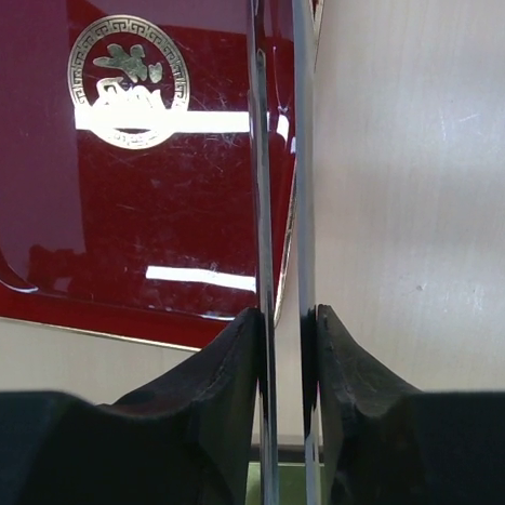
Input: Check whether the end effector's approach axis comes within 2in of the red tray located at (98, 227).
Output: nope
